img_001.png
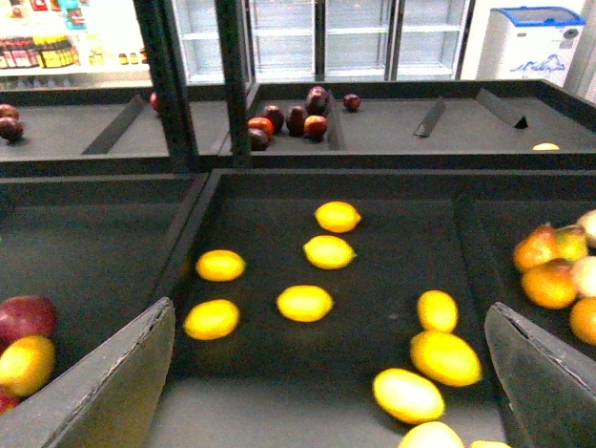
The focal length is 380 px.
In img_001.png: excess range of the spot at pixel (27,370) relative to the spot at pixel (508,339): 407 mm
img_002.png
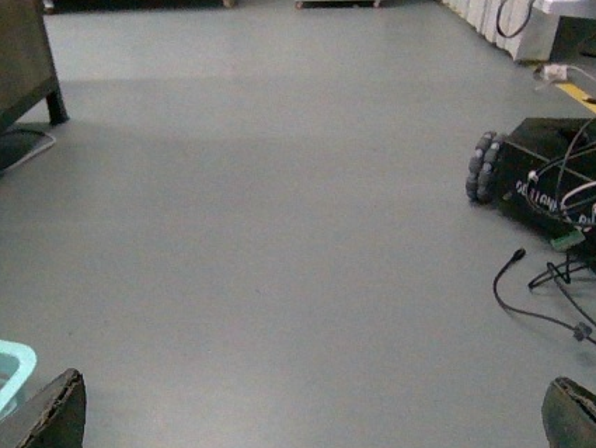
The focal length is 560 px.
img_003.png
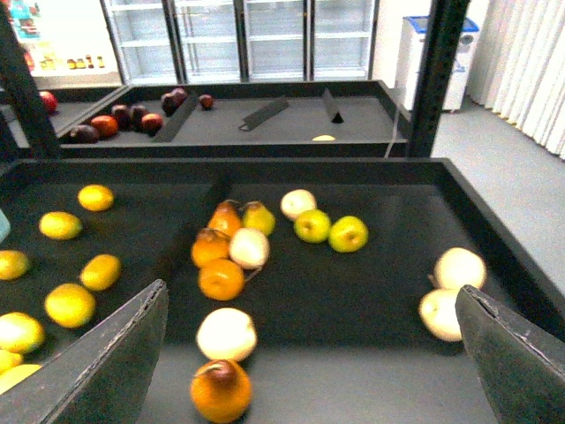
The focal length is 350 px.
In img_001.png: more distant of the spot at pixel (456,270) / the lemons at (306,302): the spot at pixel (456,270)
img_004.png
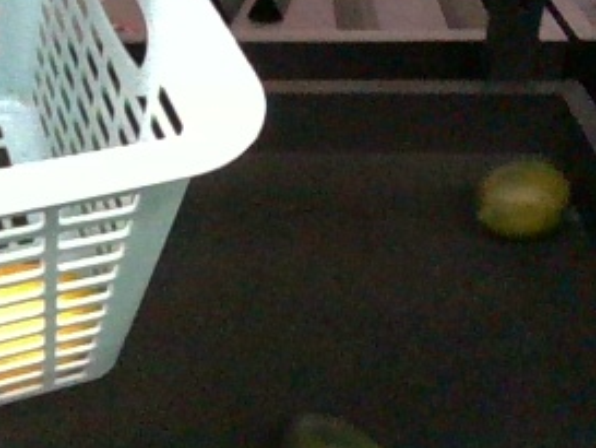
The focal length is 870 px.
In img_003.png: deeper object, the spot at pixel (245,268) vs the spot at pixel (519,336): the spot at pixel (245,268)
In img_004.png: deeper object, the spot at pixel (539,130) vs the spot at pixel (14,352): the spot at pixel (539,130)
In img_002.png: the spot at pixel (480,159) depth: 1193 mm
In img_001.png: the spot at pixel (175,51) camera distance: 787 mm
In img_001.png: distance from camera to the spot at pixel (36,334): 561 mm
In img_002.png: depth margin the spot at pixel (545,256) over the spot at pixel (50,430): 1016 mm
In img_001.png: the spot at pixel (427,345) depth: 520 mm
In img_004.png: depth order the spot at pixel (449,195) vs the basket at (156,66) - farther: the spot at pixel (449,195)
